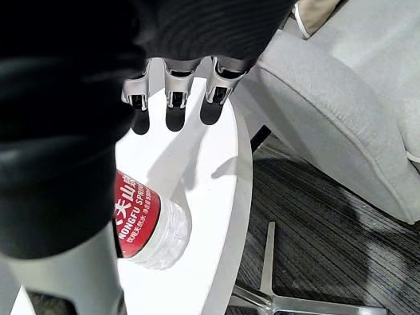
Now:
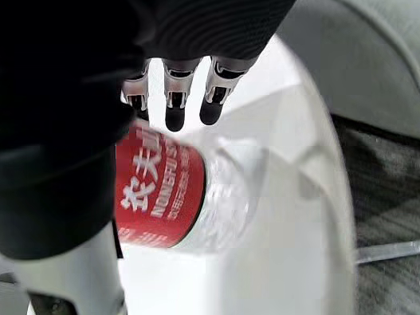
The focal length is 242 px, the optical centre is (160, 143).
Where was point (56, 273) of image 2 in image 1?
on the gripper
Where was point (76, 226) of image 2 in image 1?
on the gripper
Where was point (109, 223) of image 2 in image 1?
on the gripper
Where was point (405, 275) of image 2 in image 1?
out of view
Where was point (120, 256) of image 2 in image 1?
on the gripper
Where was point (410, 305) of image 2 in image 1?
out of view
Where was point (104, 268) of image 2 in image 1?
on the gripper
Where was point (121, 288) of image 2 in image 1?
on the gripper
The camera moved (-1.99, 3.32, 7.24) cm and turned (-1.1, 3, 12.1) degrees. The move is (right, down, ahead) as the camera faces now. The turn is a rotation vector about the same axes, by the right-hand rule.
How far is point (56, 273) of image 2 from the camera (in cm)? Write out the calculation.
Same point in image 1: it moves with the camera, so can't triangulate
Depth: about 6.2 cm
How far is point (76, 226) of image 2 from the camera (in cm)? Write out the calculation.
Same point in image 1: it moves with the camera, so can't triangulate
Depth: about 5.9 cm
